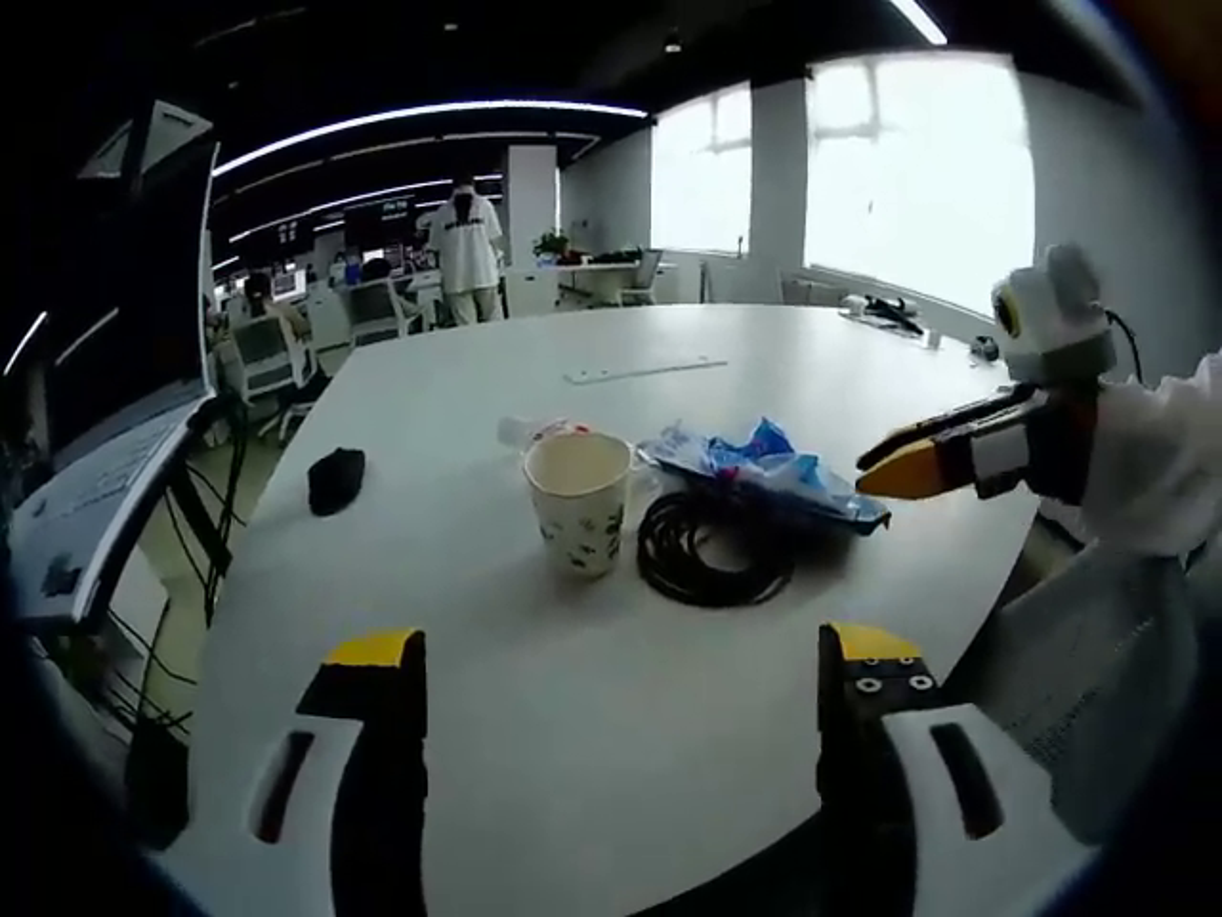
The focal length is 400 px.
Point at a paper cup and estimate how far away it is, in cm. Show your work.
Location: (575, 469)
Edges: (577, 432), (577, 574)
Apparent size = 574 - 432 = 142 px
Real size: about 9.6 cm
Distance = focal length * real size / apparent size = 400 * 9.6 / 142 = 27.0 cm
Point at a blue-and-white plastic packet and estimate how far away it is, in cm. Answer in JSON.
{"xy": [783, 476], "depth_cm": 25.6}
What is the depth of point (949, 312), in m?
1.716
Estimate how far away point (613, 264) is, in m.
3.407
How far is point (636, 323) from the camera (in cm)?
99.2
